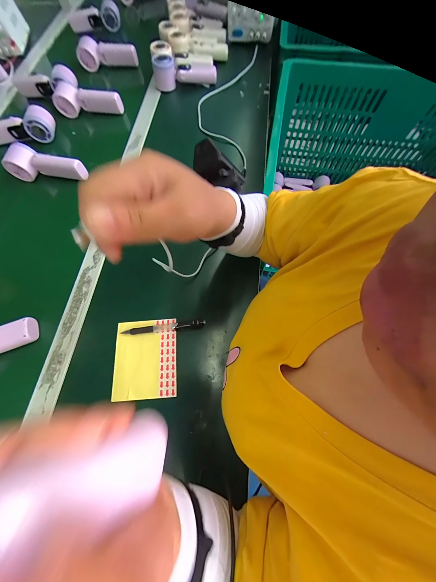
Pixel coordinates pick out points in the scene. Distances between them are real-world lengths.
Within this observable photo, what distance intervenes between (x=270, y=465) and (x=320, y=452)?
49mm

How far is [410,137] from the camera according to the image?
58.5cm

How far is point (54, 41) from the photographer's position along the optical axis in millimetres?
745

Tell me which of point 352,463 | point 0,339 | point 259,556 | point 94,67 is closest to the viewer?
point 352,463

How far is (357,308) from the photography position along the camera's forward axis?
0.575 feet

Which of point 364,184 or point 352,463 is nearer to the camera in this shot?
point 352,463

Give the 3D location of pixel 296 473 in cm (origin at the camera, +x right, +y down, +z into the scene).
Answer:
(6.3, 14.5, 16.2)

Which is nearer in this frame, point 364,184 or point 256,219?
point 364,184

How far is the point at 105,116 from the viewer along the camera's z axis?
0.563m

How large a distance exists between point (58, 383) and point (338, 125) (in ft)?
2.966

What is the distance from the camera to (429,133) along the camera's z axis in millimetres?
549

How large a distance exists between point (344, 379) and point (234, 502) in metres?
0.325

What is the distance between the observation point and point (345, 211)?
0.192m

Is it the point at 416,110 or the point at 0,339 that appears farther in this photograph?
the point at 416,110

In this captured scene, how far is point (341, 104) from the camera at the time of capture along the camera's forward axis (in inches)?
20.91

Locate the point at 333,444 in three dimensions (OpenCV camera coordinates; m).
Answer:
(0.088, 0.116, 0.154)

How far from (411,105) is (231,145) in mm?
483

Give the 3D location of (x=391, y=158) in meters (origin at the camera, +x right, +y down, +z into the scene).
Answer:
(0.549, -0.418, 0.644)

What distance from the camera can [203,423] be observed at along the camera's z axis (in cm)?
29.8

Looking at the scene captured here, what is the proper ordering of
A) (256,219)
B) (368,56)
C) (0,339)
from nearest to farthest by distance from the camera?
(256,219)
(0,339)
(368,56)

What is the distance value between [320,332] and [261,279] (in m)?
0.380

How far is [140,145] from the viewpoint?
510mm

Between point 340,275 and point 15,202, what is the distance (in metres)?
0.719
